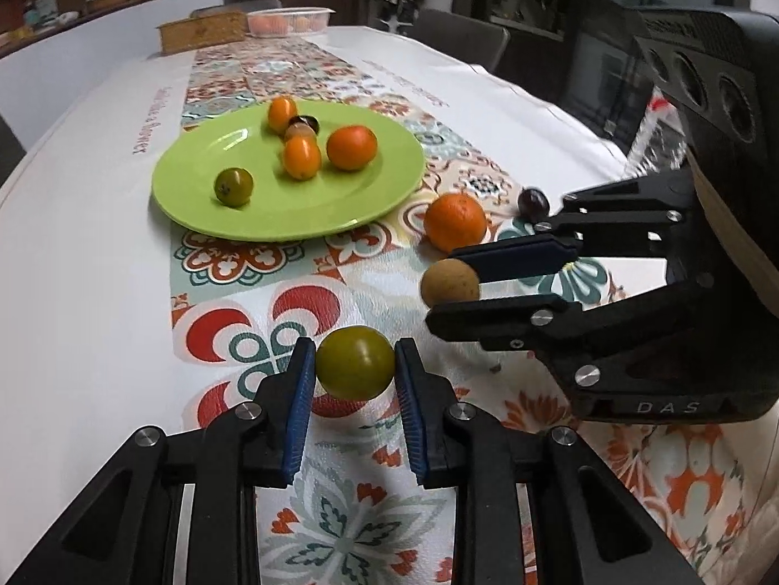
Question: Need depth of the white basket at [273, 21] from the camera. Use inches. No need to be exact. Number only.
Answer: 31

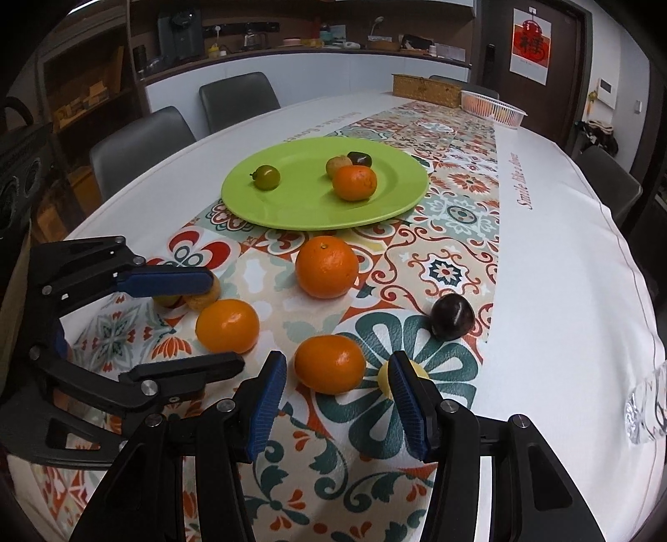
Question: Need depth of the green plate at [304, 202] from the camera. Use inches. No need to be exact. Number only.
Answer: 9

